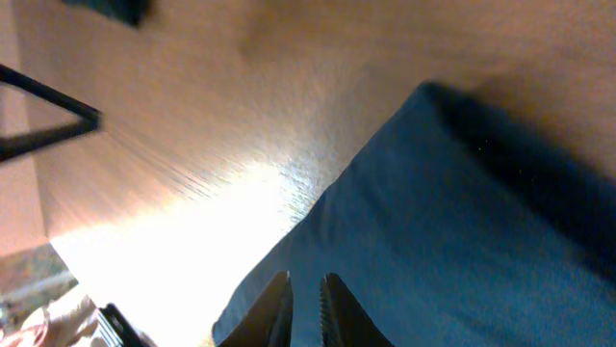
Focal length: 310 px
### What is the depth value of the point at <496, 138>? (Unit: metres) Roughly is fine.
Close to 0.15 metres.

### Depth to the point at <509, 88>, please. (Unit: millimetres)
Somewhere near 148 millimetres.

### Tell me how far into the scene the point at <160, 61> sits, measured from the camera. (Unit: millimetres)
319 millimetres, roughly.

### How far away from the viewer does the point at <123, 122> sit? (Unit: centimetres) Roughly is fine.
I'd estimate 39 centimetres.

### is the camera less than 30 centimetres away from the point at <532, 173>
yep

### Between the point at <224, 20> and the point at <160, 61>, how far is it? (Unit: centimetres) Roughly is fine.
11 centimetres

